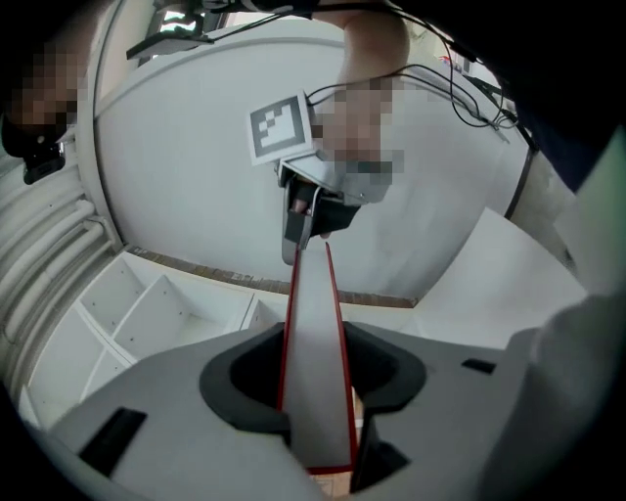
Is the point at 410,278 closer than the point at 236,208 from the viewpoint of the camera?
No

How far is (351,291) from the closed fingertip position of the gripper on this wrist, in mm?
784

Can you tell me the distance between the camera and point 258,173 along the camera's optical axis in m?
0.519

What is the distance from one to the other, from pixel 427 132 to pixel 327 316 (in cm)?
71.2

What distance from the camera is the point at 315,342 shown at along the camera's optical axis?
9.3 cm

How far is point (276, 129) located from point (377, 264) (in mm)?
738

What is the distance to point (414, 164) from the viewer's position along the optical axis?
461mm

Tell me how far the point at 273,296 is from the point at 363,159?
37.0 cm

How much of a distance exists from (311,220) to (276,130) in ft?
0.321

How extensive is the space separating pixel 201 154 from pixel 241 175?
21.0 cm

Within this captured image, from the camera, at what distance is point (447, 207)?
1.749ft

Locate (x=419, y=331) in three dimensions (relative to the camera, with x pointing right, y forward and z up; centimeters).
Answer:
(33.7, 36.8, -25.9)

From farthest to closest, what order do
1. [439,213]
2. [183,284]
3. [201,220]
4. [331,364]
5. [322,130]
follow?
[201,220] > [439,213] > [183,284] > [322,130] > [331,364]

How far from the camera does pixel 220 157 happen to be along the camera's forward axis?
0.480 meters

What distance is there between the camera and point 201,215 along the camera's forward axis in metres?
0.618

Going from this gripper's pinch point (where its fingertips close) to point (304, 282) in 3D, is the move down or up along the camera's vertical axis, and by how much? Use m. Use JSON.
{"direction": "up", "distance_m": 0.025}

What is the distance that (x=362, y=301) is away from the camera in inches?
30.99

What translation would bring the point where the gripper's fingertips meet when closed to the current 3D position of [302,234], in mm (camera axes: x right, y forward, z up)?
(-18, 57, 70)

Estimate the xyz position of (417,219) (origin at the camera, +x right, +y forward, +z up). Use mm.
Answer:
(478, 580, 133)

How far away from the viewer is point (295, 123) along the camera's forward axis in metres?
0.108

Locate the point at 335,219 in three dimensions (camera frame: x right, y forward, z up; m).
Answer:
(0.036, 0.212, 0.043)

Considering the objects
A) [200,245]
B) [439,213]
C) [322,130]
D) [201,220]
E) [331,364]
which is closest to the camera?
[331,364]

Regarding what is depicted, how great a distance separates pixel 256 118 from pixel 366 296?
2.955 ft

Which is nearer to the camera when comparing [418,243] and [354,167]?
[354,167]

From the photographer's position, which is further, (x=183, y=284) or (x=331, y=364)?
(x=183, y=284)

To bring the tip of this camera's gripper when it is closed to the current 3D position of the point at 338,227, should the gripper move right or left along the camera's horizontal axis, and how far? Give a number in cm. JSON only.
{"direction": "right", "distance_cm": 3.3}

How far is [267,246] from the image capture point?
695mm
